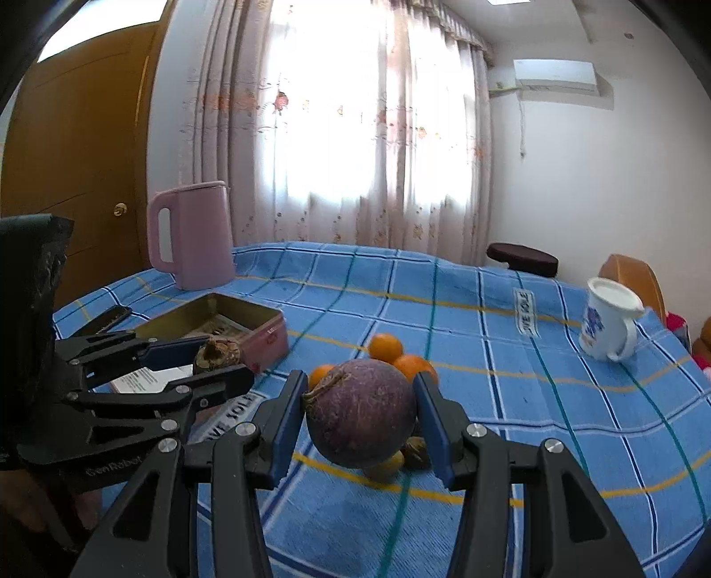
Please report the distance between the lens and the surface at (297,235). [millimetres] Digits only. 1257
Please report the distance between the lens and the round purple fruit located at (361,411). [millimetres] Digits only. 92
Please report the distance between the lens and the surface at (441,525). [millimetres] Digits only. 124
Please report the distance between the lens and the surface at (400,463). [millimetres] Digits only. 159
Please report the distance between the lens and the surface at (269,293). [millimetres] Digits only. 466
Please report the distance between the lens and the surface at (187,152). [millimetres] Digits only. 772
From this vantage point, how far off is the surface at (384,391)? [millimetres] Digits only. 98
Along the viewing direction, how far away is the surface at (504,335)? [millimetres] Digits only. 342
